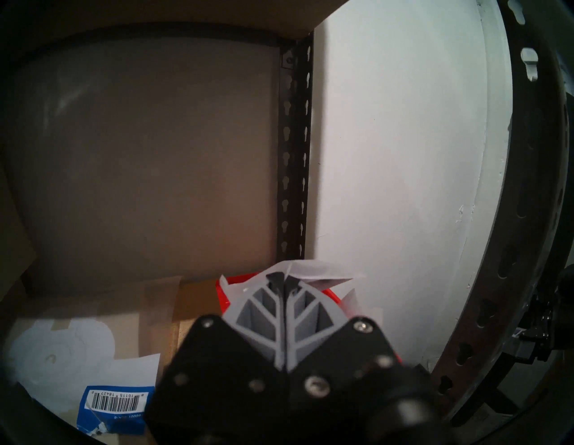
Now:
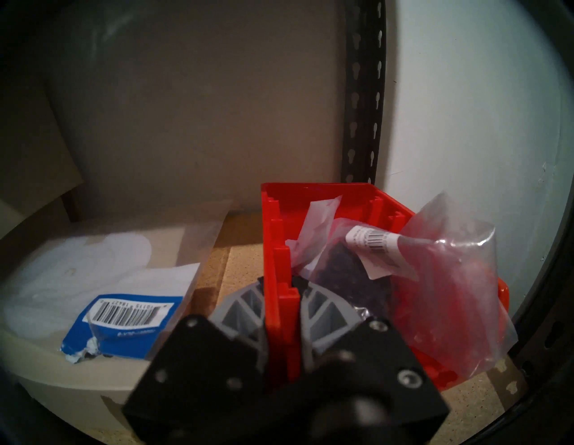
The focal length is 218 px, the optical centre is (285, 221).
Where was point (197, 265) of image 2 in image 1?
[158, 355]
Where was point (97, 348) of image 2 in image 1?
[106, 429]
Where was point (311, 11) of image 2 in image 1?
[250, 107]
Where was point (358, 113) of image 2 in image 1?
[290, 194]
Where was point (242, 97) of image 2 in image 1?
[189, 181]
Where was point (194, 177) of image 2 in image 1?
[142, 251]
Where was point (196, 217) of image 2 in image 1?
[149, 300]
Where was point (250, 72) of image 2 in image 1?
[195, 160]
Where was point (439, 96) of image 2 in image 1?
[357, 172]
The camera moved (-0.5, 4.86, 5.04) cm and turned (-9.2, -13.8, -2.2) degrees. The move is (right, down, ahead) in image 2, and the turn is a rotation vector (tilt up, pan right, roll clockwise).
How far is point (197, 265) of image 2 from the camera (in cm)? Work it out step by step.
Same point in image 1: (158, 355)
Lens distortion: too large to triangulate
Estimated depth ~ 14.5 cm
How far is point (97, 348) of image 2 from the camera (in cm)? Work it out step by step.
Same point in image 1: (106, 429)
Lens distortion: too large to triangulate
Estimated depth ~ 7.6 cm
